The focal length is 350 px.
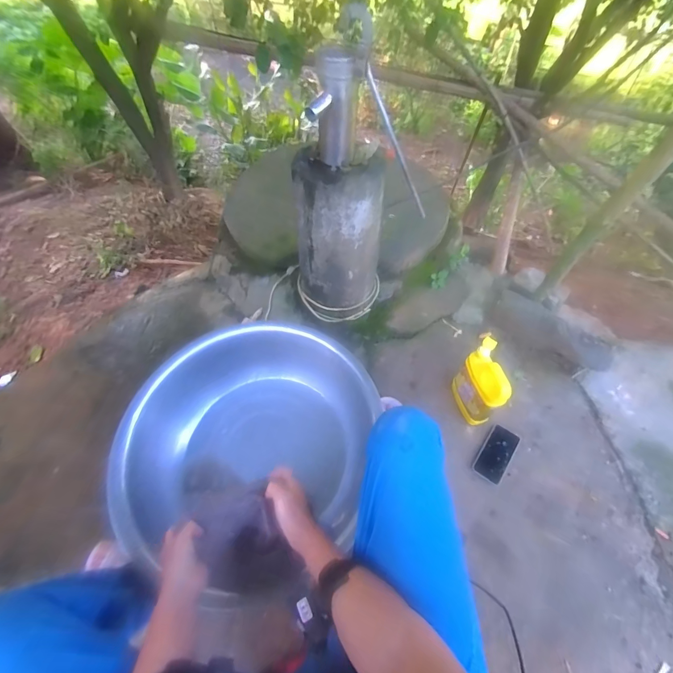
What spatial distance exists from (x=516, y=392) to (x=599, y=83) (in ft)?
6.48

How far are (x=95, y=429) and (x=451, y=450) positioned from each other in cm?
104.2

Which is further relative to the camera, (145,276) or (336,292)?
(145,276)

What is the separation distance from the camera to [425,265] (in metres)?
1.22

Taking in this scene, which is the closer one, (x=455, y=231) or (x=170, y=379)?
(x=170, y=379)

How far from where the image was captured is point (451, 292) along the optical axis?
4.045ft

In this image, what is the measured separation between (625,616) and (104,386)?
147.3 cm

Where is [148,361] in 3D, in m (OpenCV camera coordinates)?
(-0.610, 0.080, 1.127)

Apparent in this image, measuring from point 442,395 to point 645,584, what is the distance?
0.60m

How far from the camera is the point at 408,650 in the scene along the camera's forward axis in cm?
34.2

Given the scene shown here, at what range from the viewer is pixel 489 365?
854 millimetres

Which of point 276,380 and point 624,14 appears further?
point 624,14

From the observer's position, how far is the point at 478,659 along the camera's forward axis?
0.40 m

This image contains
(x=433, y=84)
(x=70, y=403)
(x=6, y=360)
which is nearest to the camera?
(x=70, y=403)

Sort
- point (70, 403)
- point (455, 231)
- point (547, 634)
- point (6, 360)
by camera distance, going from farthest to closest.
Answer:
point (6, 360) → point (455, 231) → point (70, 403) → point (547, 634)

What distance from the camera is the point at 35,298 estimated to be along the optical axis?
1.85 metres

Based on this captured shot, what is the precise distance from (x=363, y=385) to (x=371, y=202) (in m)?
0.45

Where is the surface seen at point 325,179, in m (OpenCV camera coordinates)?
(-0.026, -0.360, 0.797)

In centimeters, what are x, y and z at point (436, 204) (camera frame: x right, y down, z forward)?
(34.4, -45.3, 119.2)

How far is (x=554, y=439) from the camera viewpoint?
38.29 inches

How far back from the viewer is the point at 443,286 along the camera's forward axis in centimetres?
124.6

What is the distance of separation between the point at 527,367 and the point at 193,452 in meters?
1.01

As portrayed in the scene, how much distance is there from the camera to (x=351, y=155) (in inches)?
32.73
